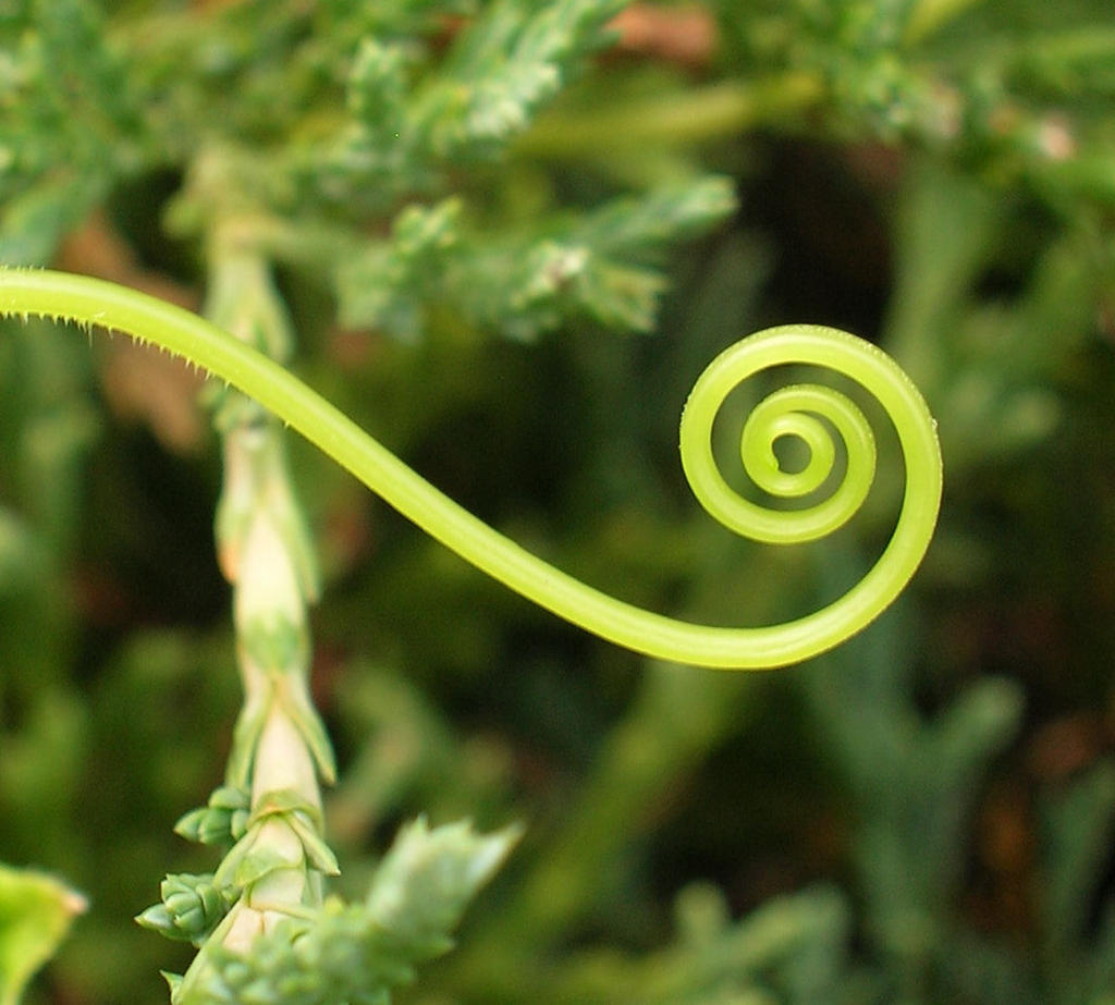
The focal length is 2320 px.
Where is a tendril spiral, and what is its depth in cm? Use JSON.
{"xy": [819, 462], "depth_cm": 10.2}
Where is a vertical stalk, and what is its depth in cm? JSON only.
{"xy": [264, 639], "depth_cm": 10.6}
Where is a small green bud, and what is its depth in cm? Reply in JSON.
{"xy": [187, 908], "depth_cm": 9.3}
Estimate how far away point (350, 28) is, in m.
0.13
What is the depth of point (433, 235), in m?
0.12
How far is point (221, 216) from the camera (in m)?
0.13
